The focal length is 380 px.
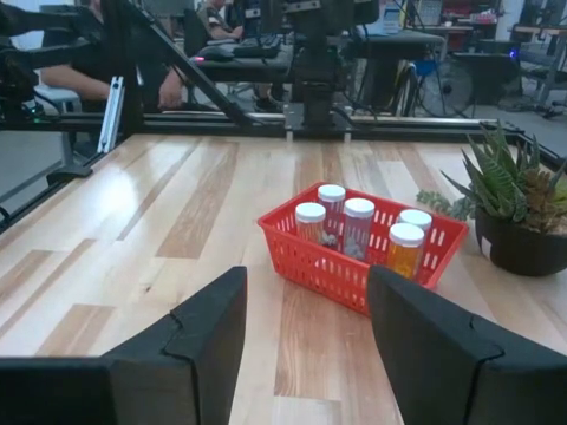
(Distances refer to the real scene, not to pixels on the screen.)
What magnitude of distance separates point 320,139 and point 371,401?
1.793 feet

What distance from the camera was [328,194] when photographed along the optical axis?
0.37 metres

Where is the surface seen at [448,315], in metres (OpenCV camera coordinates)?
(0.032, 0.020, 0.074)

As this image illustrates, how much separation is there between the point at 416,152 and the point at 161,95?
52.2 centimetres

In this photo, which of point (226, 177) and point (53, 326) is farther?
point (226, 177)

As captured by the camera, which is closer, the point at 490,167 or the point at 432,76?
the point at 490,167

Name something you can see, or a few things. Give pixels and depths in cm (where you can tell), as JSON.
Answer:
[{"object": "orange bottle", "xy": [404, 250], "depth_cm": 30.5}, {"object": "red mesh basket", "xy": [330, 270]}, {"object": "pill bottles", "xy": [360, 224], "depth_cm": 35.2}]

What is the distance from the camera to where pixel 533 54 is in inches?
140.57

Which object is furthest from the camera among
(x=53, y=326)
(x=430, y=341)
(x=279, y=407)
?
(x=53, y=326)

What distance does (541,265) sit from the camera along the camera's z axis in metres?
0.35

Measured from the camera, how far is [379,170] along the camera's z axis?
0.59 m

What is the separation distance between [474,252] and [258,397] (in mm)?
274

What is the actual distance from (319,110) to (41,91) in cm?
58.7

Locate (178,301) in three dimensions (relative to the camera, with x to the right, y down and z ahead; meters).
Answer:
(-0.090, 0.077, 0.327)

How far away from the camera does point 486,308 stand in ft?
1.07

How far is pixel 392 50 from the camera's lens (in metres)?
1.15

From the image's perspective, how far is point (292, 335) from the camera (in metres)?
0.30

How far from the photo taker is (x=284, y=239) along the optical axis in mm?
326
